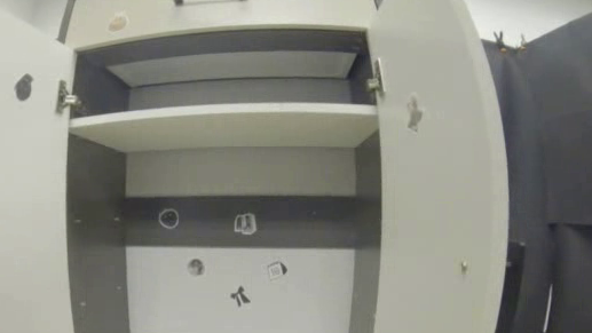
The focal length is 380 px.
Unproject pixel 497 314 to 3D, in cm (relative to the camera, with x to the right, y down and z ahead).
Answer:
(11.7, 8.0, 16.6)

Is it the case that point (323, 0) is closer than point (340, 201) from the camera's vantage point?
Yes

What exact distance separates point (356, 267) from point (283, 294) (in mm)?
128

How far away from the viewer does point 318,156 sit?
0.589m

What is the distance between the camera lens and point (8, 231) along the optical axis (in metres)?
0.240

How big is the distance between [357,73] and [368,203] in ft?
0.667

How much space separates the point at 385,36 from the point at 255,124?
0.182 metres

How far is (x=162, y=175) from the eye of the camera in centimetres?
55.6

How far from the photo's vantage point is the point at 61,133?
1.111 feet

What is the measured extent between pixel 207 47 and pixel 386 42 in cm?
21.2

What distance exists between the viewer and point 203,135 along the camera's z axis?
461 mm

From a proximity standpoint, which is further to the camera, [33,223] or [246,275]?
[246,275]

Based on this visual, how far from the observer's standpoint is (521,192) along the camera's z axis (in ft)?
2.510

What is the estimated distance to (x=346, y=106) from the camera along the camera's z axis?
377 mm

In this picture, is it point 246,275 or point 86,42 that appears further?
point 246,275

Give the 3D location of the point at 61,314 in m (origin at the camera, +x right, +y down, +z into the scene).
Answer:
(-0.253, 0.172, 0.306)

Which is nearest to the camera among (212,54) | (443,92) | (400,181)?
(443,92)

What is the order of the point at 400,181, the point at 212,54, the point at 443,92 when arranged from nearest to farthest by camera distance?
the point at 443,92
the point at 400,181
the point at 212,54

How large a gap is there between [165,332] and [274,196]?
0.313 m

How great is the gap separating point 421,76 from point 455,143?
0.073 meters

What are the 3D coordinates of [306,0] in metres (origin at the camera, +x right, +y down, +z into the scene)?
(0.023, -0.221, 0.388)

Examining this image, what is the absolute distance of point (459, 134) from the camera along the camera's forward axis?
21.2 centimetres

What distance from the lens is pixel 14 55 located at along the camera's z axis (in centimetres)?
25.1
